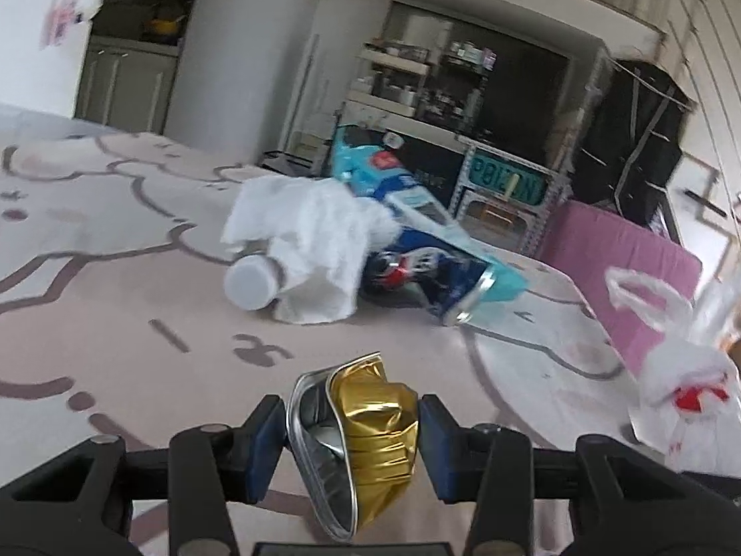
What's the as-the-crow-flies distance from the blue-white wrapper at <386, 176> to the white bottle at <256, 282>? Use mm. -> 222
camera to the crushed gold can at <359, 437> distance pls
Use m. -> 0.134
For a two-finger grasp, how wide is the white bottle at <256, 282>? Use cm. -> 3.7
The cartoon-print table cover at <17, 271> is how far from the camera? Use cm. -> 28.0
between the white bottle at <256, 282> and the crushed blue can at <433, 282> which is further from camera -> crushed blue can
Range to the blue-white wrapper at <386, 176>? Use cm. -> 47.4
